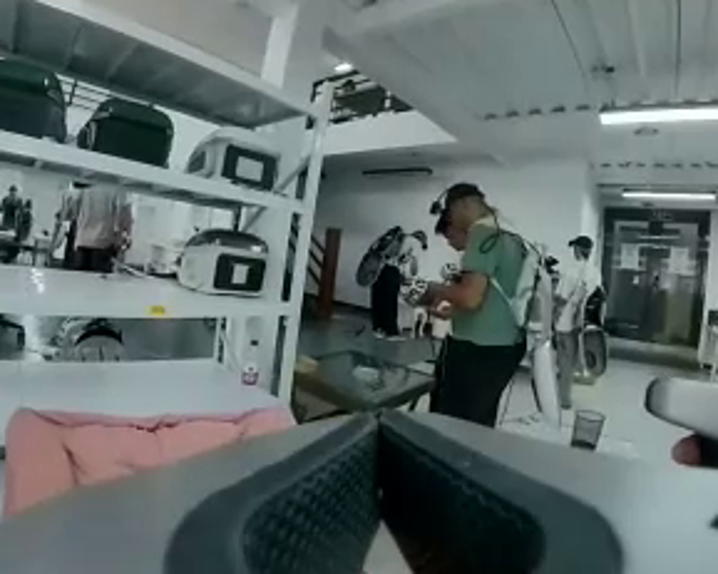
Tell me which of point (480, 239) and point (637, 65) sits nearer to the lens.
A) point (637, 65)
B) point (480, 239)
B
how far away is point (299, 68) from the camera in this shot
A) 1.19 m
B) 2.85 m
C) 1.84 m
C
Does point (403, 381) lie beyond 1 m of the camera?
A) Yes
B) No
A
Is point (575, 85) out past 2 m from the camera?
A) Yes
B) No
A
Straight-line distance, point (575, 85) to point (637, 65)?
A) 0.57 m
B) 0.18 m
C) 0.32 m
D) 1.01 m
A
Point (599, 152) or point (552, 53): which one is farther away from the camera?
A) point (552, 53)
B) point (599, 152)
B
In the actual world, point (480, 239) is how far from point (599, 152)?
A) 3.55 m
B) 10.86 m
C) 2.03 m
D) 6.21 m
A
